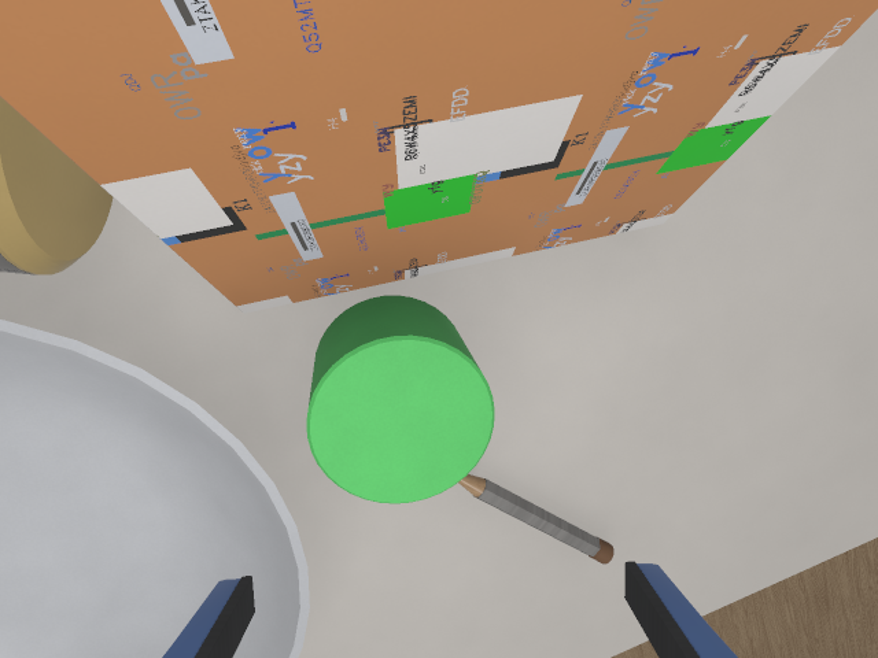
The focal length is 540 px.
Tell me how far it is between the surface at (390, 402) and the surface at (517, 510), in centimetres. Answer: 9 centimetres
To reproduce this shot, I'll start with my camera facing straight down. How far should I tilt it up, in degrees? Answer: 21°
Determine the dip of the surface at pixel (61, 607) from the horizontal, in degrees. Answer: 0°
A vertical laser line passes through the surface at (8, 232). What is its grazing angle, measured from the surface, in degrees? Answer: 35°
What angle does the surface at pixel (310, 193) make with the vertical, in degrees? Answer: 34°
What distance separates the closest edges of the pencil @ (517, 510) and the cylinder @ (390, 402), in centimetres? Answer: 2 centimetres
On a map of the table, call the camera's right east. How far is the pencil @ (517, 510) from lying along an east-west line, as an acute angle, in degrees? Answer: 35°
